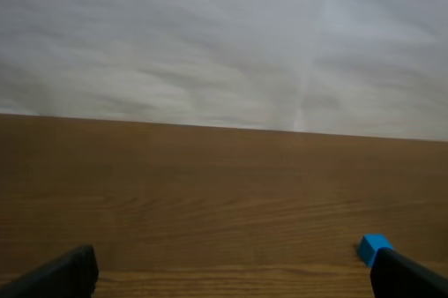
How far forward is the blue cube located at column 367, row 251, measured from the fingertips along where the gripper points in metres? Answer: About 0.193 meters along the axis.
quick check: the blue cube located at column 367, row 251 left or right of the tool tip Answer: I'd say right.
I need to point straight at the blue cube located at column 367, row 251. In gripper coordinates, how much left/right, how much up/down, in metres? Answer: Shift 0.150 meters to the right and 0.176 meters down.
